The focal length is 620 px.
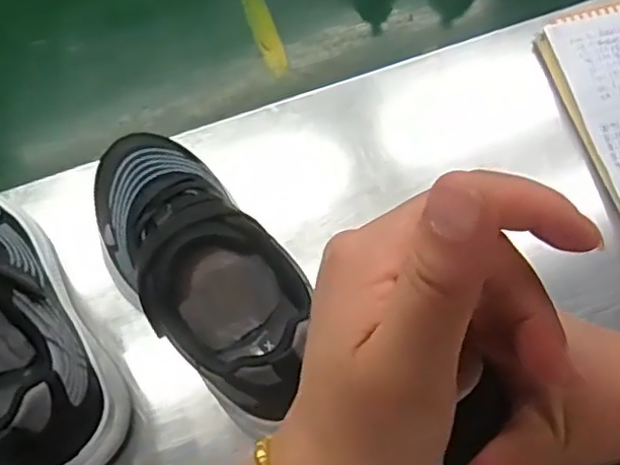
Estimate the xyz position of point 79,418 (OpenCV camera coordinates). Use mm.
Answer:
(-125, 104, 358)

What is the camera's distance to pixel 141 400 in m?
0.460

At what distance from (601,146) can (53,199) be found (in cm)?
38.9

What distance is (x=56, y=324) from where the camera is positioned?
35.6 centimetres

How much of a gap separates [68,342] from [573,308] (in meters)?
0.304

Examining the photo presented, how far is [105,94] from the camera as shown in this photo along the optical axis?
536 mm

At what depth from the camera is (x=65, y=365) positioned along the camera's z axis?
1.126 ft

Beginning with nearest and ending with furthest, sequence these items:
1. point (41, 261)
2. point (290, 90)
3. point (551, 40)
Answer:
point (41, 261) → point (551, 40) → point (290, 90)

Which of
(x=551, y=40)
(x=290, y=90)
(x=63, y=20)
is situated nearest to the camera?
(x=551, y=40)

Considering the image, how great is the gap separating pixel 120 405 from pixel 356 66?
322 millimetres

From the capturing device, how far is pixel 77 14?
57.8 centimetres

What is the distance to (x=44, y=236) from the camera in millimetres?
445

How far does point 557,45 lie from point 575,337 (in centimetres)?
30.9

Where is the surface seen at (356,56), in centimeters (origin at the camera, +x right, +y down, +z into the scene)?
(4.1, -14.5, 52.9)

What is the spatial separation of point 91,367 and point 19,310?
4.9 cm

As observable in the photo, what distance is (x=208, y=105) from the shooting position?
1.724ft

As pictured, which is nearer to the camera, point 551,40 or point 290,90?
point 551,40

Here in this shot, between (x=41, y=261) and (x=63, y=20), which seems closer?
(x=41, y=261)

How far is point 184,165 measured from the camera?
0.413m

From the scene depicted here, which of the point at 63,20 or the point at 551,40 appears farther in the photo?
the point at 63,20

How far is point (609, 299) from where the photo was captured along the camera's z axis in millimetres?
390

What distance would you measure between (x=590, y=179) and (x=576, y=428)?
0.264 m

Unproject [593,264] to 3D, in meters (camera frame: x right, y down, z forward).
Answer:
(0.190, 0.022, 0.396)
